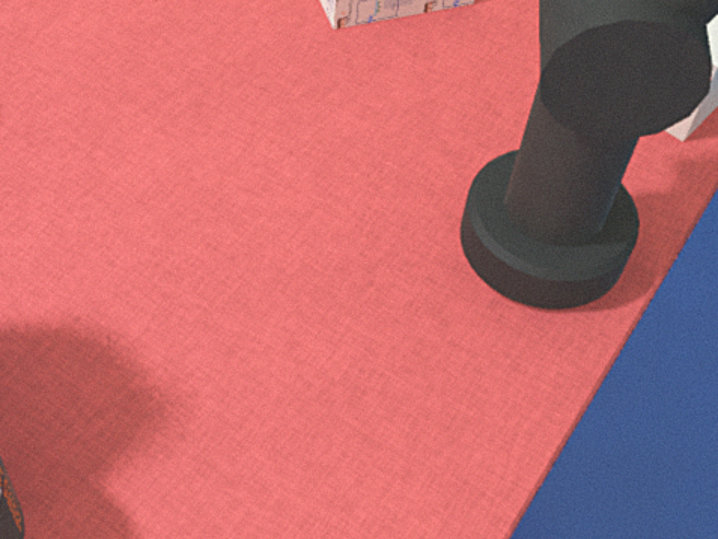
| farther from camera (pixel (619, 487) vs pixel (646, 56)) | pixel (619, 487) |
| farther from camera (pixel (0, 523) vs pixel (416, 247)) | pixel (416, 247) |
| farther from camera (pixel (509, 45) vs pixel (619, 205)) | pixel (509, 45) |
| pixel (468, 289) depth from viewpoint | 62 cm |
